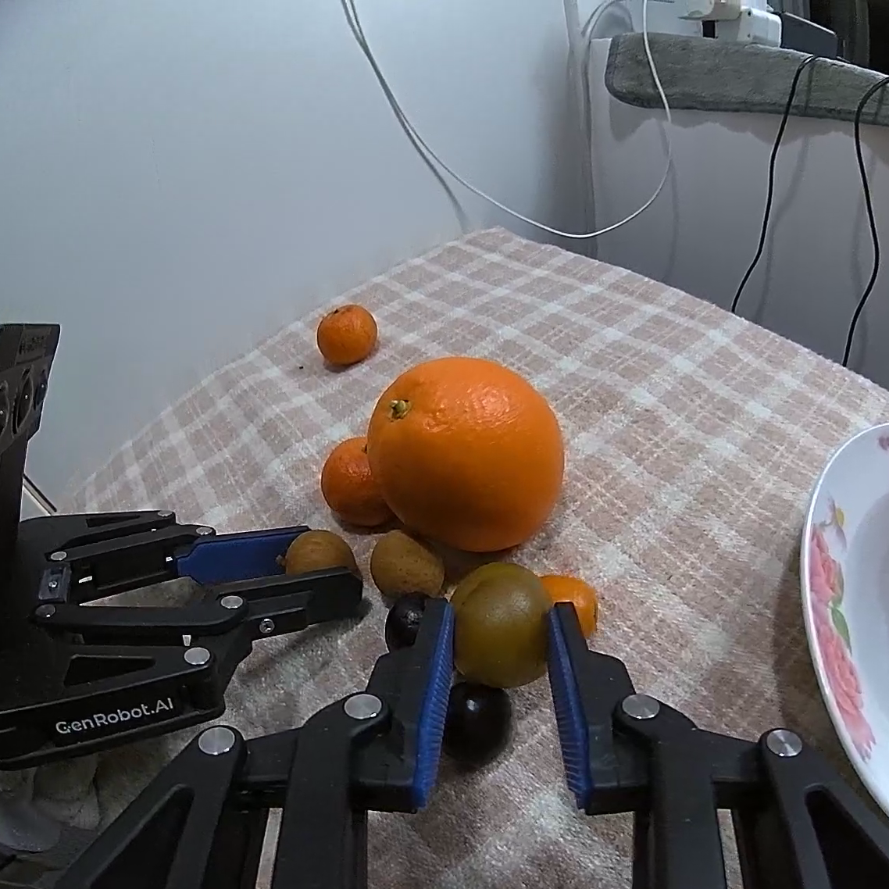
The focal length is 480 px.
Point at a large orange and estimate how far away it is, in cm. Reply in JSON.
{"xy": [467, 453], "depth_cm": 13.8}
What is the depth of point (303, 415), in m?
0.25
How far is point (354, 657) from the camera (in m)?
0.16
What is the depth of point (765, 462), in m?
0.19
